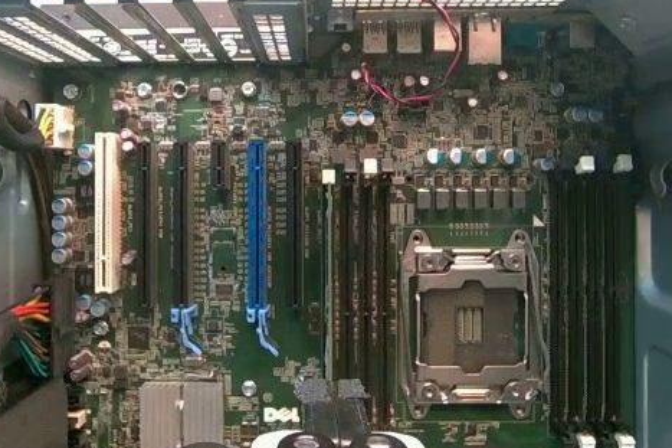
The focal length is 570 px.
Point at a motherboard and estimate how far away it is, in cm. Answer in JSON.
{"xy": [274, 228], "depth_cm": 31.5}
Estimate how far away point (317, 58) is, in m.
0.316
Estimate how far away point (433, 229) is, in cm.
31.3
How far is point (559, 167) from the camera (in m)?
0.303
